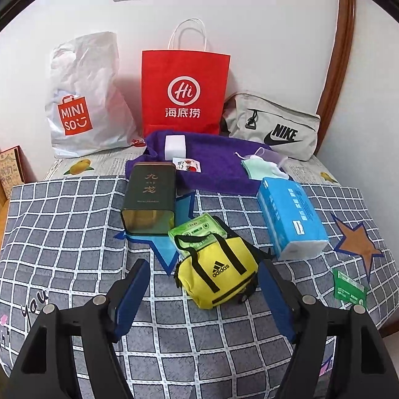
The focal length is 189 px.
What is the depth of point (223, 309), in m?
0.23
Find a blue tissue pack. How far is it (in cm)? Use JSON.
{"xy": [292, 216], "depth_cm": 28.2}
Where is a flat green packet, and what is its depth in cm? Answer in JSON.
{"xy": [349, 289], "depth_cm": 24.1}
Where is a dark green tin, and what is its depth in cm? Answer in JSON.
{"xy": [149, 197], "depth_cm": 26.6}
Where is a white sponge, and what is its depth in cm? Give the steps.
Location: (175, 143)
Edges: (164, 148), (186, 146)
Size in pixels = √((186 - 164)² + (148 - 146)²) = 22 px
True size ≈ 5.1 cm
Depth = focal length × true size / size in pixels = 189 × 5.1 / 22 = 43.8 cm
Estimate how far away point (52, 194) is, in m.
0.30
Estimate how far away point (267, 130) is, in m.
0.50
